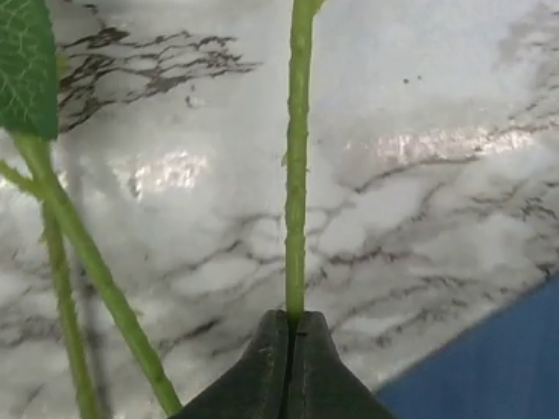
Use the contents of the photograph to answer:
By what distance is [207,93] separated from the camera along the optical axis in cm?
17.2

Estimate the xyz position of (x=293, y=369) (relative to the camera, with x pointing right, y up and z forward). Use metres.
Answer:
(0.003, -0.028, 0.103)

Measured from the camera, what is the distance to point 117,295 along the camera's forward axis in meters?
0.167

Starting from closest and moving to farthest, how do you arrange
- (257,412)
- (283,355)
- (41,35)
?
(257,412) < (283,355) < (41,35)

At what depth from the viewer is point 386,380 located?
17.6cm

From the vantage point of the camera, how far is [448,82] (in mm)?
173

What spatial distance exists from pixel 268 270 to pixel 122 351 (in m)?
0.048

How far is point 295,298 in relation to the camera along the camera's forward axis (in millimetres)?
165

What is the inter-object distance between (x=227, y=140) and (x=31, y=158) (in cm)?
5.2

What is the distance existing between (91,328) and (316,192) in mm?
76

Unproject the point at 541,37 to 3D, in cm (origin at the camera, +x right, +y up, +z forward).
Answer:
(7.7, 5.1, 17.3)

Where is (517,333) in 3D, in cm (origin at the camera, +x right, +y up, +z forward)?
(7.3, -3.8, 17.6)

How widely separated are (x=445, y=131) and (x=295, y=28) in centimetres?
5.2

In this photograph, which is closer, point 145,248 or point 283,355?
point 283,355

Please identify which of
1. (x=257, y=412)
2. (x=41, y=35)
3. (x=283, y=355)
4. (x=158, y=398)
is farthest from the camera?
(x=158, y=398)

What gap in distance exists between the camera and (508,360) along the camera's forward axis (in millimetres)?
176

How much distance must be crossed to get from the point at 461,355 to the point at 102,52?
0.447 ft

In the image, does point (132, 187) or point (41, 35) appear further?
point (132, 187)

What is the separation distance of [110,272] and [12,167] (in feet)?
0.131

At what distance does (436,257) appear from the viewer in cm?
17.5

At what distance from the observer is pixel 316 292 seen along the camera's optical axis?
0.573ft

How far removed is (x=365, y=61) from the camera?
0.567 ft

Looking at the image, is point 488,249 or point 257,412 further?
point 488,249
